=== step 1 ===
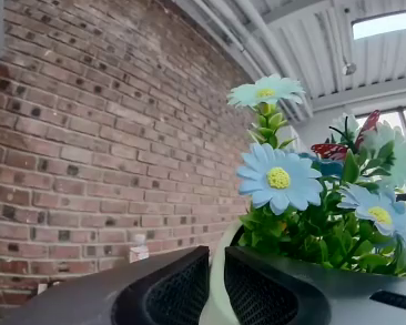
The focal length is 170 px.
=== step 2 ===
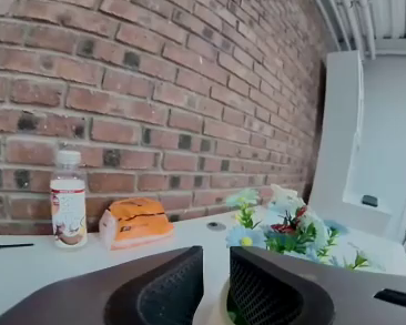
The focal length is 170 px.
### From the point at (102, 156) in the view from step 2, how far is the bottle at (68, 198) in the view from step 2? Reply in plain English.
Going straight from the point at (102, 156) in the view from step 2 to the bottle at (68, 198) in the view from step 2 covers 13.5cm.

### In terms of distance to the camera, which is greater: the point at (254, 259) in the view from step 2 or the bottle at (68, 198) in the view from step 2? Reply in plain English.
Given the point at (254, 259) in the view from step 2 and the bottle at (68, 198) in the view from step 2, the farther one from the lens is the bottle at (68, 198) in the view from step 2.

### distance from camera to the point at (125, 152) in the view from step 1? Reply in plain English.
The z-distance from the camera to the point at (125, 152) in the view from step 1 is 69.5cm.

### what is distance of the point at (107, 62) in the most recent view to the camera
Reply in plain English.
The estimated depth of the point at (107, 62) in the most recent view from the camera is 31.8cm.

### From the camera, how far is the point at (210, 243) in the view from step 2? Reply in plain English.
In camera coordinates, the point at (210, 243) in the view from step 2 has a depth of 38.3cm.

